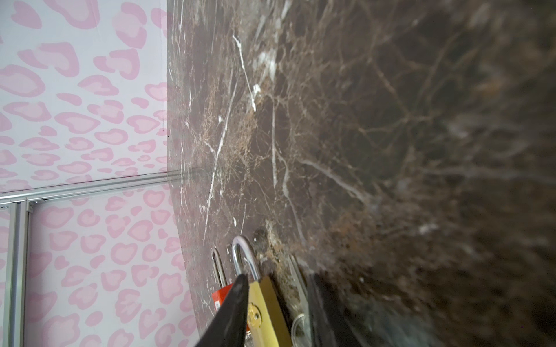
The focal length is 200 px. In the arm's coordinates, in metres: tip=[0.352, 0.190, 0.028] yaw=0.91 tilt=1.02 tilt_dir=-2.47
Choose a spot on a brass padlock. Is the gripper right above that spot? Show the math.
Brass padlock: at (265, 318)
Going straight down, the gripper lands at: (303, 269)
Gap right in the image: about -0.016 m
Gap up in the image: about -0.038 m
Image right, in the arm's axes = (cos(yaw), sin(yaw)) = (cos(0.91), sin(0.91)) = (0.614, 0.790)
Image up, in the arm's axes = (-sin(yaw), cos(yaw)) = (-0.790, 0.614)
Move = gap right * image right + gap up * image up = -0.016 * (0.614, 0.790) + (-0.038) * (-0.790, 0.614) = (0.020, -0.036) m
Goal = tip + move = (0.352, 0.190) + (0.020, -0.036) = (0.372, 0.154) m
Length of the move = sqrt(0.020^2 + (-0.036)^2) = 0.041 m
Lined up (within 0.02 m)? 0.041 >= 0.02, so no
